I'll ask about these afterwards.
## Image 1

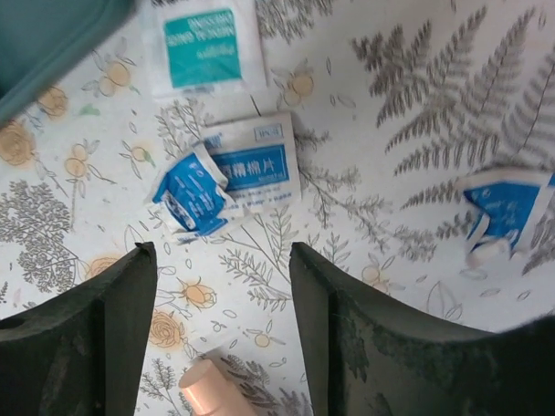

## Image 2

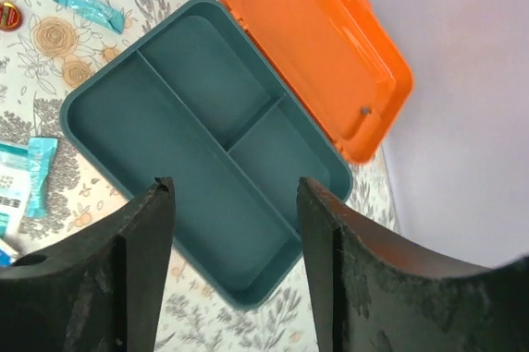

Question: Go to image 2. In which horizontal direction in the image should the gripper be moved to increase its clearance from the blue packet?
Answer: Right.

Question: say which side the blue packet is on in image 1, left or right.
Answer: Right.

